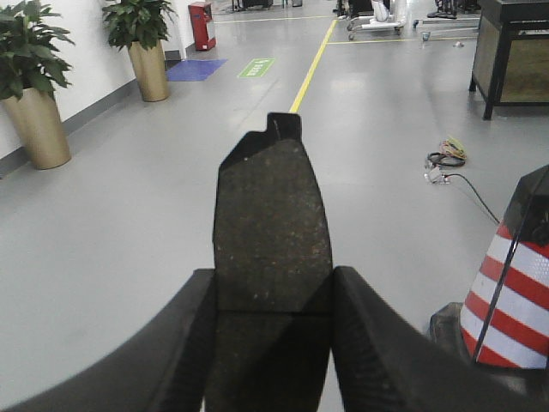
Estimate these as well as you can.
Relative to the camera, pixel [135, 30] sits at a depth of 3.45 metres.
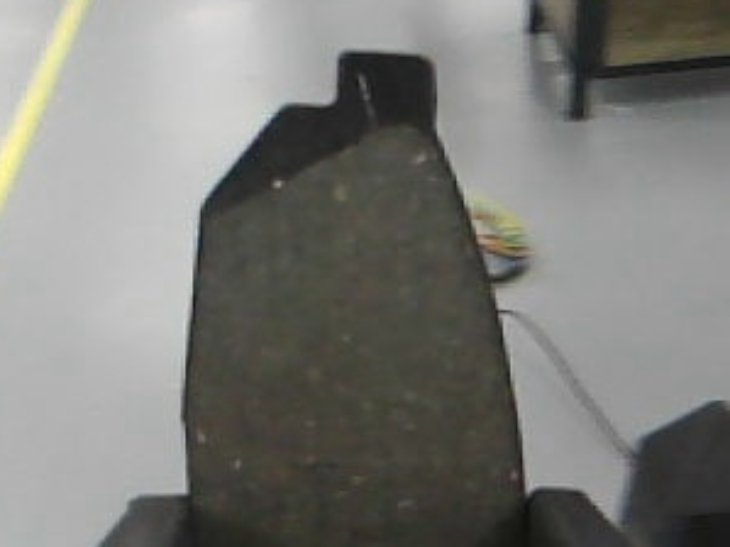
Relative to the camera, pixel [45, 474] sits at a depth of 1.87 metres.
